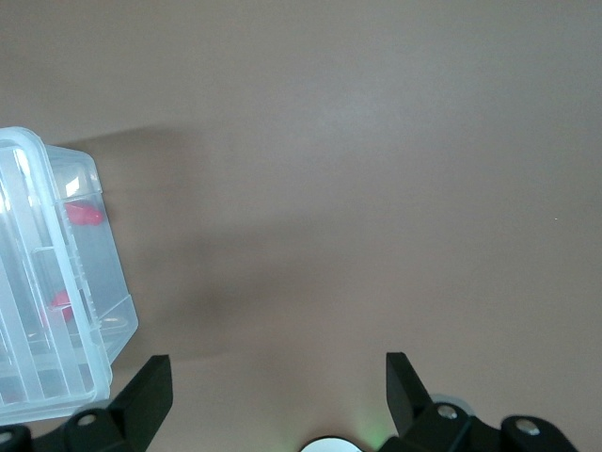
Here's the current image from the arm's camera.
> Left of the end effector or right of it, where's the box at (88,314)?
left
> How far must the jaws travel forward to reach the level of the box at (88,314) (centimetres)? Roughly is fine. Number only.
31
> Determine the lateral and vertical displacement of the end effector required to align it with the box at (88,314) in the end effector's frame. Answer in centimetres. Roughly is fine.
left: 27 / down: 9
